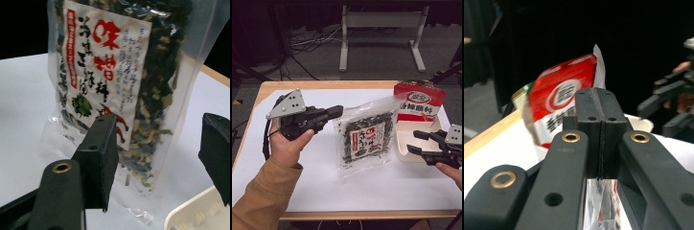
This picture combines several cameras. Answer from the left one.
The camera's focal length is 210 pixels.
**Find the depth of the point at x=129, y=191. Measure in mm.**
247 millimetres

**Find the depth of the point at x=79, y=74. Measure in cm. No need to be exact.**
22 centimetres

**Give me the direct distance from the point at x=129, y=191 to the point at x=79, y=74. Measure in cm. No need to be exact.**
15 centimetres

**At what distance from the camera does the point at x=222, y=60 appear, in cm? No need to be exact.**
153 centimetres

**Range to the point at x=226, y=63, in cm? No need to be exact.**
152 centimetres

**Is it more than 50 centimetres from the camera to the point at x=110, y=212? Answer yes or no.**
no

